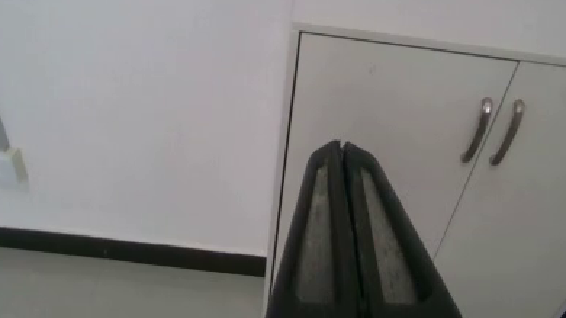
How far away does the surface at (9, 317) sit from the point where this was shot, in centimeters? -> About 101.8 cm.
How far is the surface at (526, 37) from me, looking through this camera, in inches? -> About 20.5 in.
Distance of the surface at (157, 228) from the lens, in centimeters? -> About 107.7 cm.
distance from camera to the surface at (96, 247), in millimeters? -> About 1117 mm.
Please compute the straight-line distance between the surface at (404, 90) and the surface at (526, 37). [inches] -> About 5.9 in.
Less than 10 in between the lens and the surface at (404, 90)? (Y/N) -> N.
